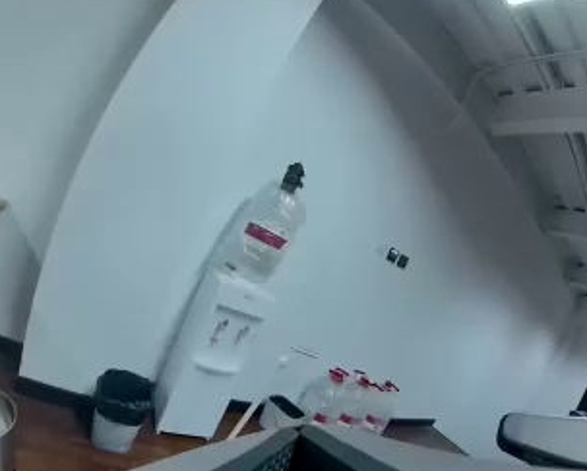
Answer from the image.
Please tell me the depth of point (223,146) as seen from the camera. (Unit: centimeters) 119.2 cm
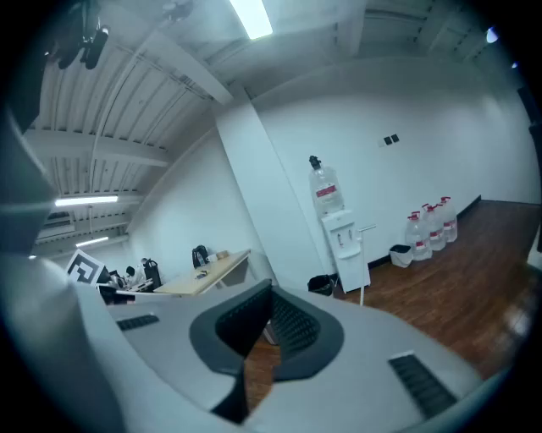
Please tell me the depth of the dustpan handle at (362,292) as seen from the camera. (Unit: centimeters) 66.4 cm
